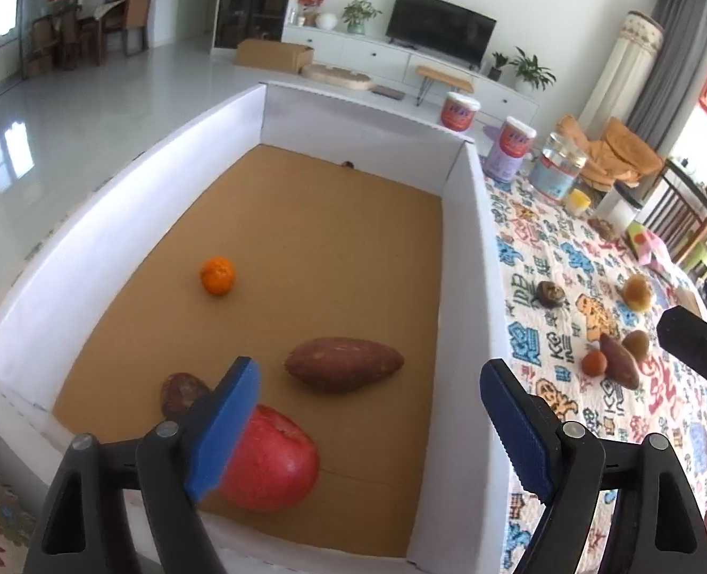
Camera-to-spot at column 315, row 101 range?
Options: 39 cm | 27 cm
-> 39 cm
Camera-to-spot at column 425, row 84 range?
Options: 470 cm | 233 cm
-> 233 cm
Camera-to-spot at column 518, row 102 range?
Options: 225 cm | 323 cm
-> 225 cm
Camera-to-spot at column 385, row 514 range?
Options: 34 cm | 19 cm | 60 cm | 11 cm
-> 19 cm
Camera-to-spot at column 361, row 157 range?
Options: 26 cm | 44 cm
-> 44 cm
Camera-to-spot at column 251, row 107 range?
Options: 38 cm | 25 cm
-> 38 cm
How far is it from the spot at column 257, row 472 over to the spot at column 385, row 514?
Options: 19 cm | 11 cm
-> 11 cm
